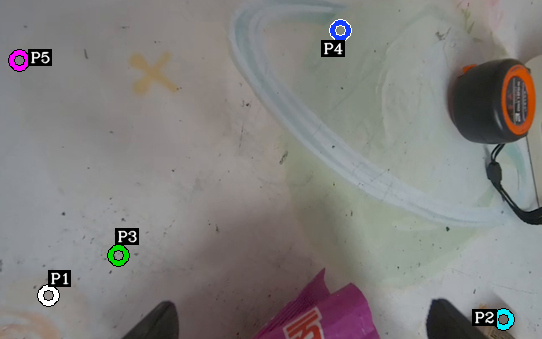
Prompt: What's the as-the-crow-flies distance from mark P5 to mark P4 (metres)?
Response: 0.161

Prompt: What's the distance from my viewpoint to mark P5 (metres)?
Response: 0.134

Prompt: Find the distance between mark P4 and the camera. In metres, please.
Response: 0.173

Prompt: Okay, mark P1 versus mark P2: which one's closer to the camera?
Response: mark P1

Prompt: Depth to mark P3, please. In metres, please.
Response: 0.151

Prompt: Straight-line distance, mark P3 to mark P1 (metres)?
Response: 0.031

